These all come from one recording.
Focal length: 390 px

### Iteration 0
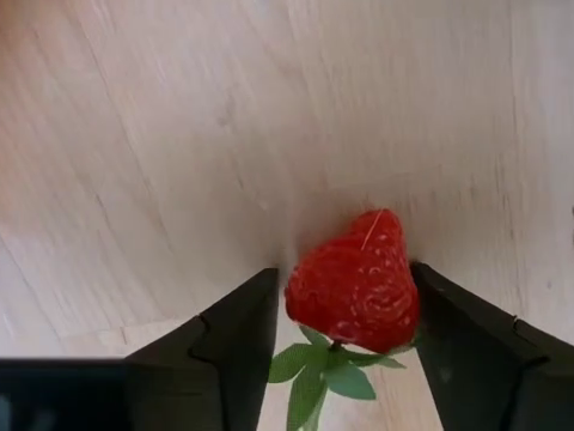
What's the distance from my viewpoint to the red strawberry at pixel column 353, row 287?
0.077 meters.
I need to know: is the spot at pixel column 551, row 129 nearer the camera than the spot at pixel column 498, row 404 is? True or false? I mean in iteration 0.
False.
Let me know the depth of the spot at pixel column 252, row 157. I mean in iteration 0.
0.089 meters.

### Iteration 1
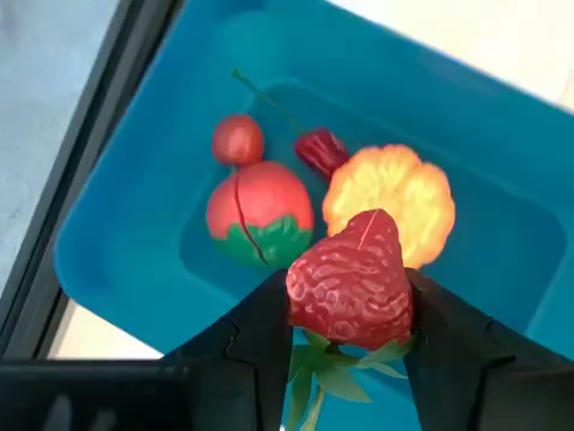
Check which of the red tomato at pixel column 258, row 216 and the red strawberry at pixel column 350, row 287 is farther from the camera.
The red tomato.

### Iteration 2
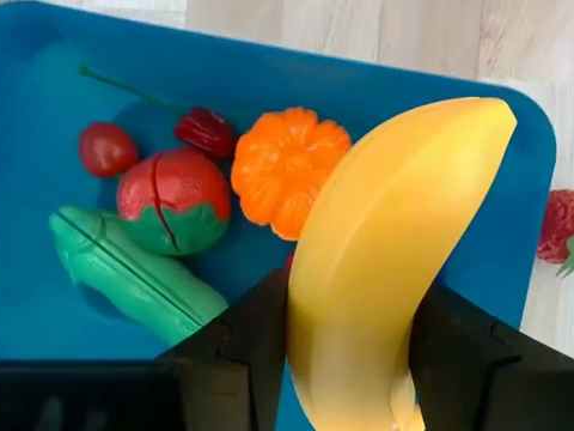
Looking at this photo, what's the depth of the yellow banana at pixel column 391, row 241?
0.077 meters.
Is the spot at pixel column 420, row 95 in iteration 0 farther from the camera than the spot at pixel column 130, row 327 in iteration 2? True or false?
False.
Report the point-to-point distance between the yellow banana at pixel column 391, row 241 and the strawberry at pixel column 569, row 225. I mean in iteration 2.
0.111 meters.
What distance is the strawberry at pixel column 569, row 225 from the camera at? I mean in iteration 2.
0.143 meters.
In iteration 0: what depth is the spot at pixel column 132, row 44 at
0.083 meters.
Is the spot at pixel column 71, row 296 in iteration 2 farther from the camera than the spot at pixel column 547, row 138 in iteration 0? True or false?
True.
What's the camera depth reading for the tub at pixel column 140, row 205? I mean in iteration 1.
0.149 meters.
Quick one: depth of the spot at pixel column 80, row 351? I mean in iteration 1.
0.193 meters.
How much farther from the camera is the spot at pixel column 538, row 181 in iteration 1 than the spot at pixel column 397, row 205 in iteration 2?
0.078 meters.
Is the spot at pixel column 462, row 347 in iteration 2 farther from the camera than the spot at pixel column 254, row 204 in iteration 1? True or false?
False.
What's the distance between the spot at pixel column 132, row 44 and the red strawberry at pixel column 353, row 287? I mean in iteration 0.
0.068 meters.
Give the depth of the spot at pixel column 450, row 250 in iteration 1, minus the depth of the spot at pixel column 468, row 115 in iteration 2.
0.095 meters.
